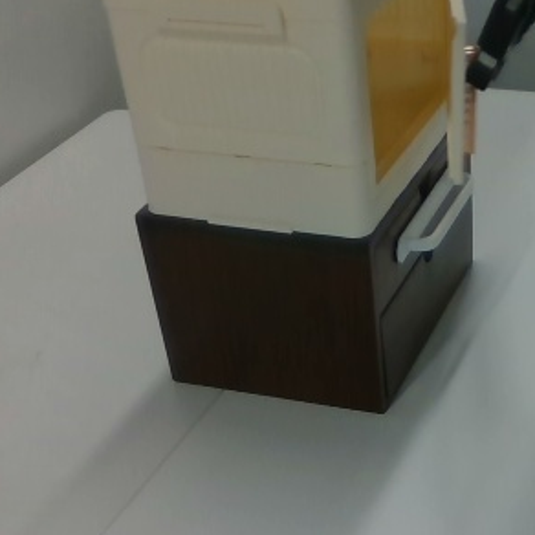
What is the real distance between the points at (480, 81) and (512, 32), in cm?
7.5
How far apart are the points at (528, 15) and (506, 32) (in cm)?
3.7
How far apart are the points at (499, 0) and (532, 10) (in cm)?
5.0
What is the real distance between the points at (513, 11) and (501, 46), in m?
0.040
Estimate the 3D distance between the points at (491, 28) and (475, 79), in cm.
6.7
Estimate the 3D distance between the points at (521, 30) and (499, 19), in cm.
4.3
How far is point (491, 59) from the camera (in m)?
0.987
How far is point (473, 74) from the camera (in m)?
1.001
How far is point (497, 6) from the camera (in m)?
0.920
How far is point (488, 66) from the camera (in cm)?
99.2
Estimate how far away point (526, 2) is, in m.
0.938
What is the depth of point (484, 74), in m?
0.997
